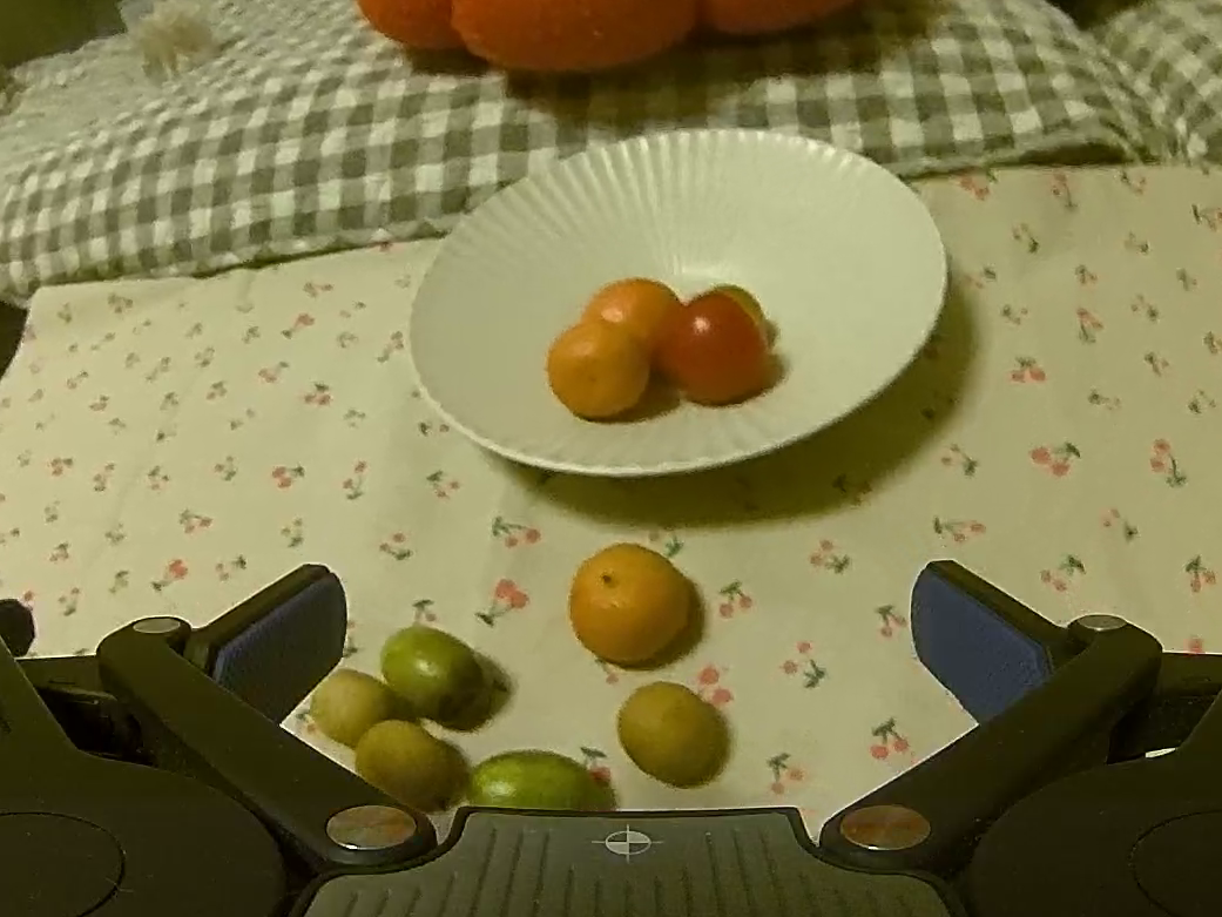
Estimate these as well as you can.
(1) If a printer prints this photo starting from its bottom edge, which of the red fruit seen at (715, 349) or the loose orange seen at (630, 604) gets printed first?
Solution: the loose orange
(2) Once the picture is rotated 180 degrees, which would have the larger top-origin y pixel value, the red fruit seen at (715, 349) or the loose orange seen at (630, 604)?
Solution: the red fruit
